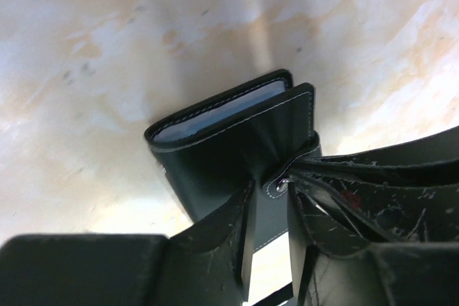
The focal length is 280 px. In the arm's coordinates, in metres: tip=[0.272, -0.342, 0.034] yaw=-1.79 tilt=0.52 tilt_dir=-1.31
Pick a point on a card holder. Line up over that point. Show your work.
Card holder: at (237, 137)
Going straight down, the gripper lands at: (266, 185)
Offset right in the picture ≈ -0.014 m
Offset up in the picture ≈ 0.034 m
Picture right, in the arm's axes = (cos(yaw), sin(yaw)) = (cos(-1.79), sin(-1.79)) = (-0.217, -0.976)
Picture up, in the arm's axes = (-sin(yaw), cos(yaw)) = (0.976, -0.217)
Move = offset right * picture right + offset up * picture up = -0.014 * (-0.217, -0.976) + 0.034 * (0.976, -0.217) = (0.036, 0.006) m
Goal = tip + move = (0.272, -0.342) + (0.036, 0.006) = (0.308, -0.336) m
Distance to move = sqrt(0.036^2 + 0.006^2) = 0.036 m
Already lined up (within 0.02 m)? 0.036 >= 0.02, so no
